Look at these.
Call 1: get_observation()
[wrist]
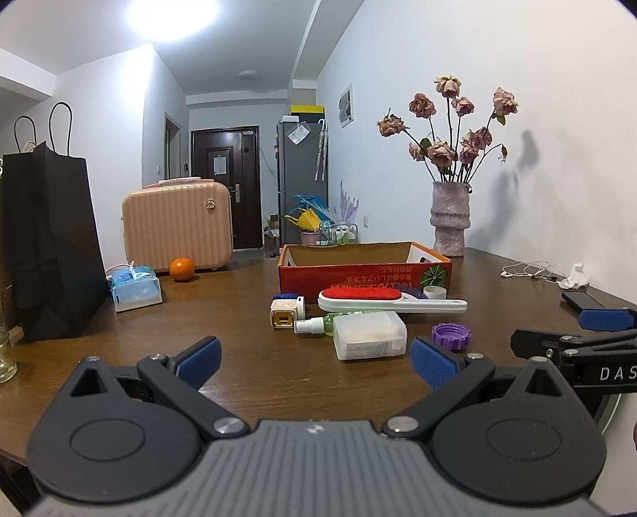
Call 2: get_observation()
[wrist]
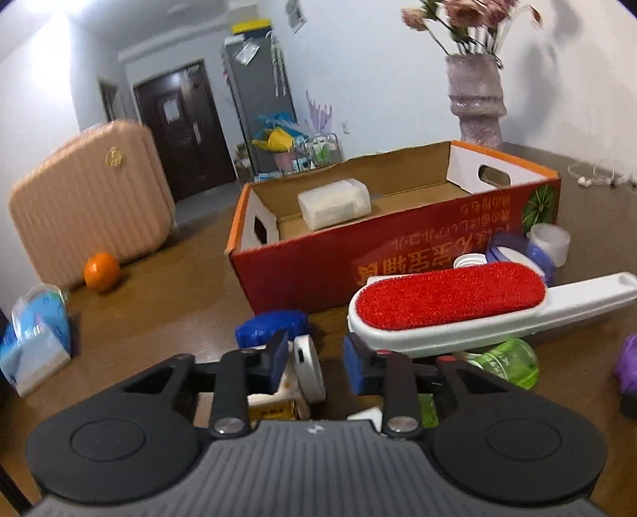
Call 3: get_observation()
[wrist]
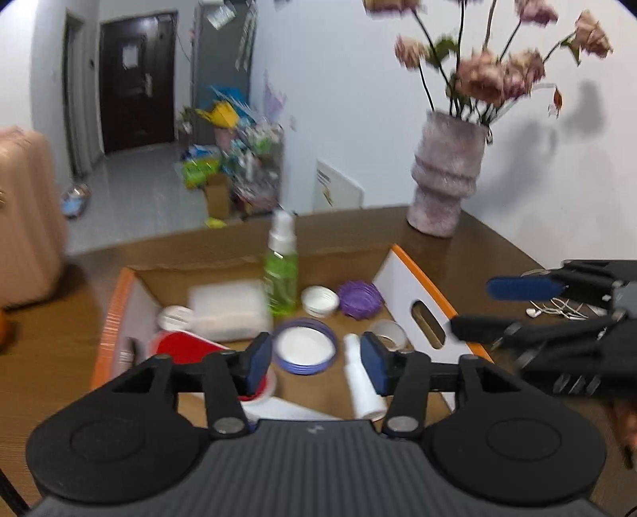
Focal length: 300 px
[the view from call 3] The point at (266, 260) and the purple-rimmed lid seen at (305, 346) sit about 0.10 m from each other.
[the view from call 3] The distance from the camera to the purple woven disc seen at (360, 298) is 0.36 m.
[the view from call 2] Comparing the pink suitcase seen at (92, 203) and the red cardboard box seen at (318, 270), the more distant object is the pink suitcase.
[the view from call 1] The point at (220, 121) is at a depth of 4.41 m.
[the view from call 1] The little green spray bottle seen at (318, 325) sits 0.40 m from the camera.
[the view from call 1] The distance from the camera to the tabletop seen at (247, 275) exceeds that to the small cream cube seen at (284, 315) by 0.29 m.
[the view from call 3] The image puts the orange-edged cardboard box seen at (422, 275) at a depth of 0.32 m.
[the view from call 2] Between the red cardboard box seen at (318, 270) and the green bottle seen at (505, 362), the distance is 0.14 m.
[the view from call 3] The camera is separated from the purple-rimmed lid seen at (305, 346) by 0.31 m.
